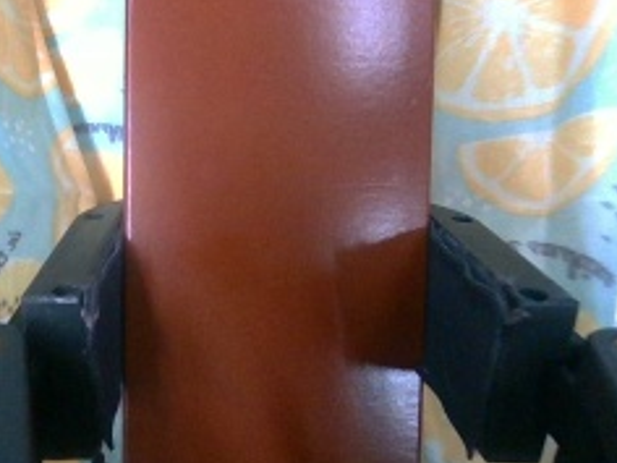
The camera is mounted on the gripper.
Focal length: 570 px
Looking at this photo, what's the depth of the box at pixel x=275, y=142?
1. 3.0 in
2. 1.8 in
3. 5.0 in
1. 3.0 in

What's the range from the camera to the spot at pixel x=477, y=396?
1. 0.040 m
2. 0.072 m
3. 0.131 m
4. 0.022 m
2. 0.072 m

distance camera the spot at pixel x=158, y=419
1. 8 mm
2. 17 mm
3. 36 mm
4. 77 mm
4. 77 mm

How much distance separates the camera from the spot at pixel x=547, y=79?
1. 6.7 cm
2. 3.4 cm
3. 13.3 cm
3. 13.3 cm

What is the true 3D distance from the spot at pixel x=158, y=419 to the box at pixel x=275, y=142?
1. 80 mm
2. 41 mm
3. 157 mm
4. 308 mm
2. 41 mm

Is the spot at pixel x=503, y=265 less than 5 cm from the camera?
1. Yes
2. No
2. No

